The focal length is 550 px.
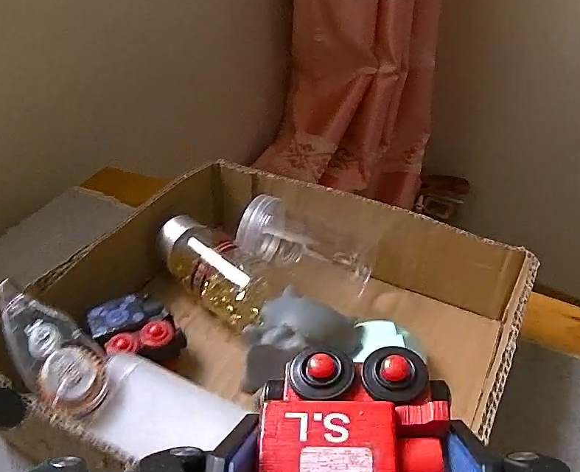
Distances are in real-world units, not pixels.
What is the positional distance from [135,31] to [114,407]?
1.632 feet

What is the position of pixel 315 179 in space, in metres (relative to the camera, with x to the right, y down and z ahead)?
(0.038, -0.089, 0.859)

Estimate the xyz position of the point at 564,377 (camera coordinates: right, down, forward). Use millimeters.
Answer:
(189, 95, 337)

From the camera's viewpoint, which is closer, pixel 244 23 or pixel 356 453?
pixel 356 453

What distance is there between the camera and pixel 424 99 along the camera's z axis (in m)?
0.916

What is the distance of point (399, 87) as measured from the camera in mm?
853

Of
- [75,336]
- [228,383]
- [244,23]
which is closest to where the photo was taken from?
[75,336]

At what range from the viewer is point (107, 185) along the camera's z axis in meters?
0.529

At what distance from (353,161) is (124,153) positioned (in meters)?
0.387

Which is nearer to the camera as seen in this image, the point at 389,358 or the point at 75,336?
the point at 389,358

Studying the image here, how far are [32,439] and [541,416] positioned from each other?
0.302m

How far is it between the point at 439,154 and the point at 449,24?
29.2cm

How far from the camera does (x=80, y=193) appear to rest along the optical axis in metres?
0.512

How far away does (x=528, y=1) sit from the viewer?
0.919 meters

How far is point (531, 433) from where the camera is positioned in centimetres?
30.0

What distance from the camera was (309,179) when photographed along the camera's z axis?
860 mm

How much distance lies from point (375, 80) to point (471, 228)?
525 millimetres

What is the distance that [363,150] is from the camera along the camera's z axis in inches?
34.81

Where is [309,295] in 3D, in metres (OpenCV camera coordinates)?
(0.013, 0.042, 0.384)

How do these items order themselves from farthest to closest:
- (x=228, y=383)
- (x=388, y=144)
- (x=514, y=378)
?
(x=388, y=144), (x=514, y=378), (x=228, y=383)

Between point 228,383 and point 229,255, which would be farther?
point 229,255

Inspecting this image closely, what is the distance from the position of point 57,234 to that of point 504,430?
0.389 m

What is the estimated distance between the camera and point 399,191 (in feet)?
3.205
